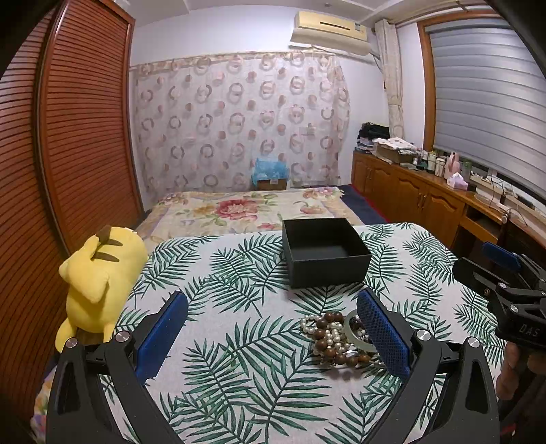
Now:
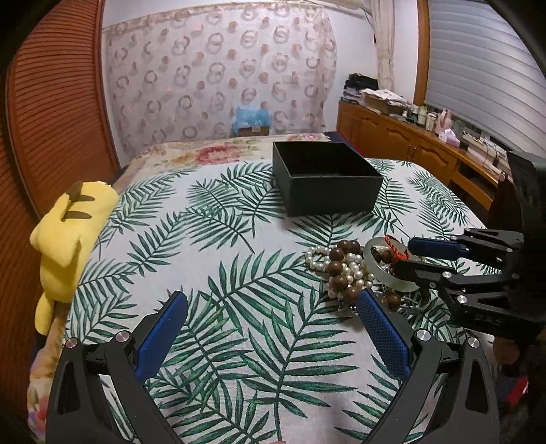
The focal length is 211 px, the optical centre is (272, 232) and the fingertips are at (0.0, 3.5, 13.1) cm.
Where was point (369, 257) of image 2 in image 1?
[347, 326]
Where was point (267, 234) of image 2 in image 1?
[273, 303]
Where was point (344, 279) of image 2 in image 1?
[325, 343]
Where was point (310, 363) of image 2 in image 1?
[295, 399]
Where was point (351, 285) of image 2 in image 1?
[331, 346]
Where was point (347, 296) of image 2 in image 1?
[326, 355]
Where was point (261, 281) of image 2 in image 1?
[265, 339]
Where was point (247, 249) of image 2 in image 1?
[257, 314]
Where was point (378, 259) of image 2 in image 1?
[357, 326]
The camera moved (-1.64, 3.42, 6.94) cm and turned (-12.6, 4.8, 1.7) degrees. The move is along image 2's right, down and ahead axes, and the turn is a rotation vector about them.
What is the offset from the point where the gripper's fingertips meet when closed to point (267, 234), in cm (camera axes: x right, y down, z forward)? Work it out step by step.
Match in image 1: (273, 303)
Lens distortion: too large to triangulate
Estimated depth: about 24.1 cm
Right of the camera = (x - centre x) * depth / focal length = (267 - 272) * 24.1 / 211 = -0.6 cm
Down from the camera = (y - centre y) * depth / focal length = (234 - 232) * 24.1 / 211 = 0.2 cm
Offset = (right, down, depth) - fingertips = (-0.6, 0.2, 24.1) - (0.0, 3.5, 13.1) = (-0.6, -3.3, 11.0) cm
Would the fingertips close on that exact spot? no
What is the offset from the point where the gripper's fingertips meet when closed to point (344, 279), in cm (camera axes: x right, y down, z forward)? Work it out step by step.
Match in image 1: (325, 343)
Lens distortion: too large to triangulate
Estimated depth: about 16.2 cm
Right of the camera: about 5.9 cm
Down from the camera: about 3.9 cm
Offset = (right, down, depth) - fingertips = (5.9, 3.9, 16.2) - (0.0, 3.5, 13.1) = (5.9, 0.4, 3.1) cm
Would the fingertips close on that exact spot? no
